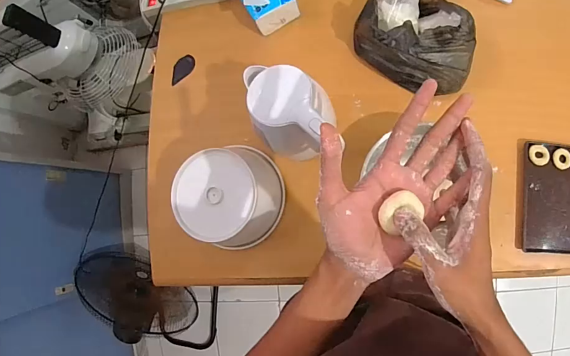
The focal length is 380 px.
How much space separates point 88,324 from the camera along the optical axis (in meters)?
1.138

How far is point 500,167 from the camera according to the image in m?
0.706

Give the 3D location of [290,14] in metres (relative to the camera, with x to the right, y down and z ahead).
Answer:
(-0.003, -0.358, 0.780)

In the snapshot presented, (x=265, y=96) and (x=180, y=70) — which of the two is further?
(x=180, y=70)

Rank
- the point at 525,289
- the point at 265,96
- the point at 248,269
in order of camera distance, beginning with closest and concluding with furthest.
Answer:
the point at 265,96
the point at 248,269
the point at 525,289

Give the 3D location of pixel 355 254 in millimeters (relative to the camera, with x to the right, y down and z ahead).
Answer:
(62, 67, 326)

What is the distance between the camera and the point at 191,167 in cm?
68.7

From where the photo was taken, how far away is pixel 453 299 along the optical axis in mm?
275

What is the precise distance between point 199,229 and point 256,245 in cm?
17.0

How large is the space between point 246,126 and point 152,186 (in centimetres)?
25.4

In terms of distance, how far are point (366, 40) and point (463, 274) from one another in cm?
59.0

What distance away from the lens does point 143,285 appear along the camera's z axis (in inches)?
50.69

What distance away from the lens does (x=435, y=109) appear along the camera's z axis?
754mm

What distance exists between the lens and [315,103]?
1.956ft

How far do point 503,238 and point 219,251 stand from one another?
1.997ft

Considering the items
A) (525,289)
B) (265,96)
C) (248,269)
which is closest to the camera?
(265,96)

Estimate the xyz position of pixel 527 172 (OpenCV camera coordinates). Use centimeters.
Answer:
(49.7, -3.0, 68.3)

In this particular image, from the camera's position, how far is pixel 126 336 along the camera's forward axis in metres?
1.285

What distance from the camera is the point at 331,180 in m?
0.320

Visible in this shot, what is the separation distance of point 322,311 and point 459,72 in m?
0.566

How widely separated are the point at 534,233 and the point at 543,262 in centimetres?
6.7
